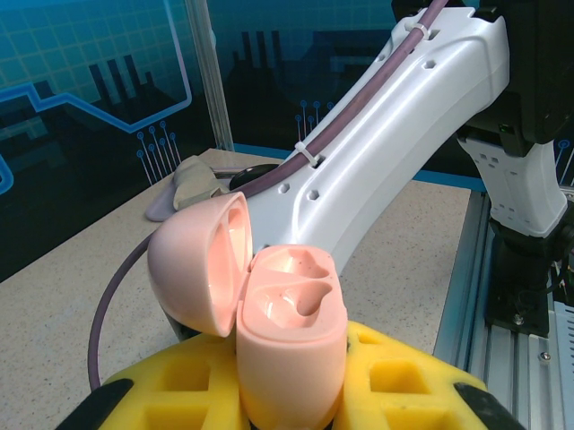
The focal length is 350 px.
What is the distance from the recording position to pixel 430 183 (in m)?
0.76

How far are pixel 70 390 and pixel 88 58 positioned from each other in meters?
0.60

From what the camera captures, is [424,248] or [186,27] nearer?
[424,248]

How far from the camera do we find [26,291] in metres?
0.59

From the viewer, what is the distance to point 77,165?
0.71 metres

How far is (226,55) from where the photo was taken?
3.008 feet

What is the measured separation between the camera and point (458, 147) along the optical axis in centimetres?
75.5

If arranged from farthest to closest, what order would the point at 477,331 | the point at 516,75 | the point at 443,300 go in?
the point at 443,300
the point at 477,331
the point at 516,75

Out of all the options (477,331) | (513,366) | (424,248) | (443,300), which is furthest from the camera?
(424,248)

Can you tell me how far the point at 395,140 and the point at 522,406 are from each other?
1.192 feet

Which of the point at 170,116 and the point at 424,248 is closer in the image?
the point at 424,248

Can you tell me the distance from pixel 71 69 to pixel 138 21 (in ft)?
0.64

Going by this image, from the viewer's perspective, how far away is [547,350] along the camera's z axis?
416 mm

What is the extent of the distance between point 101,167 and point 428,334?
0.71 m

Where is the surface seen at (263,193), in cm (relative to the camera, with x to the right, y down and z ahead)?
(-1.3, -1.1, 18.7)

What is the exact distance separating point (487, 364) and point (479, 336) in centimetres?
4.0

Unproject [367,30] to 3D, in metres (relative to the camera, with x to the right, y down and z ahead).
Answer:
(0.167, -0.382, 0.721)

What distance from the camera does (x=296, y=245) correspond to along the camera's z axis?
9.3cm

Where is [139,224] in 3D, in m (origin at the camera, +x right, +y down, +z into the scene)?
(-0.311, 0.021, 0.734)

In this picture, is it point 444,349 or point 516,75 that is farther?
point 444,349

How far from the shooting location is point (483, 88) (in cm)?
19.8

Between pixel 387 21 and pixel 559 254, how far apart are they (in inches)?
20.93

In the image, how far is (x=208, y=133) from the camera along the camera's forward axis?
3.355 feet
